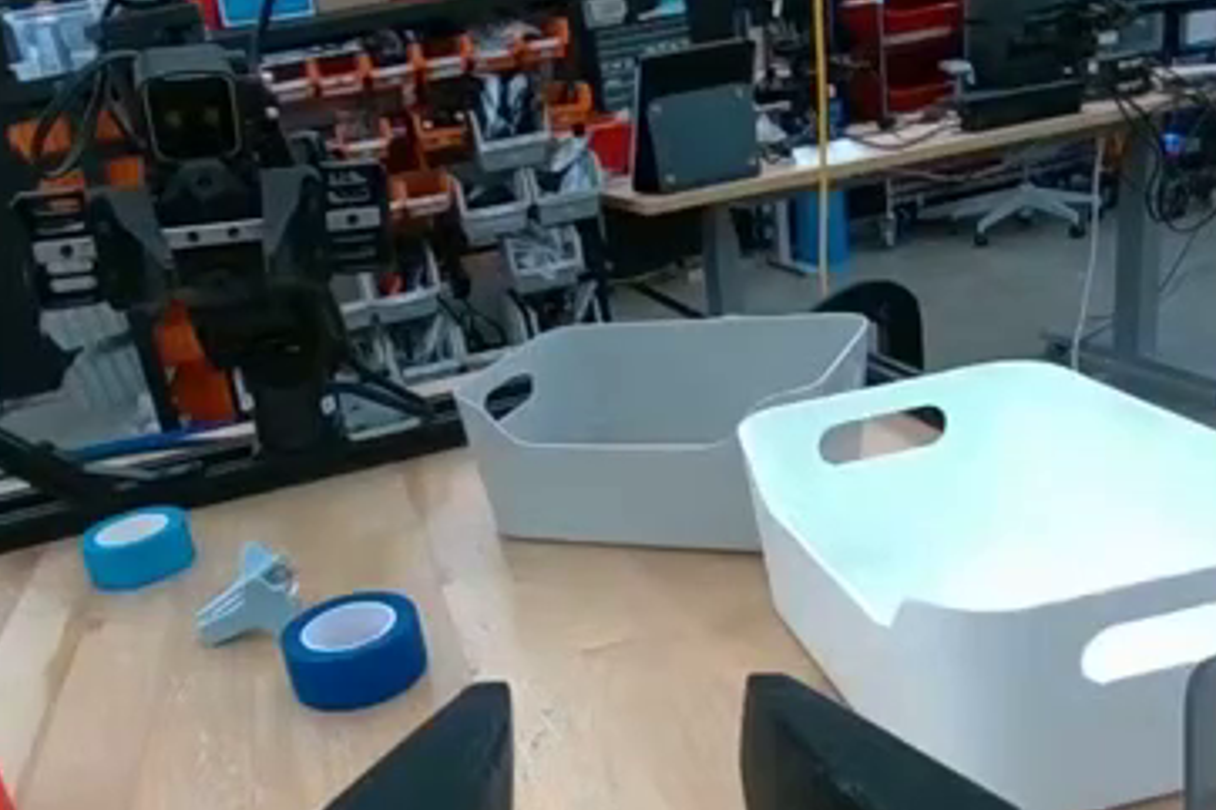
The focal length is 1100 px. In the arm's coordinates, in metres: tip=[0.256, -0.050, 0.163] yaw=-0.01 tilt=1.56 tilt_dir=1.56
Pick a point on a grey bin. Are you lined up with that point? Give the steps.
Grey bin: pixel (606, 458)
Spot straight below the gripper: below the picture
Error right in the picture ≈ 0.014 m
Error up in the picture ≈ 0.393 m
Picture right, in the arm's axes = (cos(yaw), sin(yaw)) = (cos(-0.01), sin(-0.01)) = (1.000, -0.010)
Picture up, in the arm's axes = (-sin(yaw), cos(yaw)) = (0.010, 1.000)
Move = error right · picture right + error up · picture up = 0.014 · (1.000, -0.010) + 0.393 · (0.010, 1.000) = (0.018, 0.393) m
Goal = tip + move = (0.256, -0.050) + (0.018, 0.393) = (0.274, 0.343) m
Distance to move = √(0.018² + 0.393²) = 0.393 m
Lined up (within 0.02 m)? 0.393 ≥ 0.02, so no
